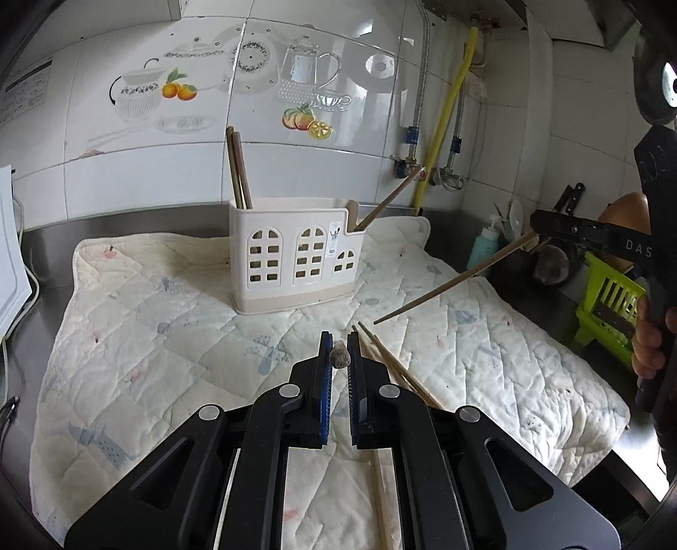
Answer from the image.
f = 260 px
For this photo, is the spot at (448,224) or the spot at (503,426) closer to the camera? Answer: the spot at (503,426)
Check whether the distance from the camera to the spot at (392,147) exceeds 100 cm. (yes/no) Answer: no
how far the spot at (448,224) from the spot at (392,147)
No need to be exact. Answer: about 29 cm
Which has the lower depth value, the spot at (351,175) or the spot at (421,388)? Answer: the spot at (421,388)
